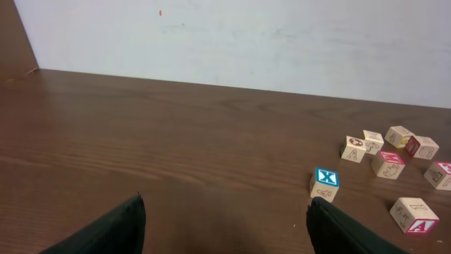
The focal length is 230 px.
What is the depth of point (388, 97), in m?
0.585
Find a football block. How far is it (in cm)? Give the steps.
Position in the image: (416, 218)
Edge pixels: (400, 227), (426, 204)
Size in pixels = √((426 − 400)² + (227 − 204)²) = 35 px
Actual size ≈ 4.1 cm
Depth = focal length × actual size ÷ size in pixels = 230 × 4.1 ÷ 35 = 26.9 cm
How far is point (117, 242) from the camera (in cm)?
7.5
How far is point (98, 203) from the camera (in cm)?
28.1
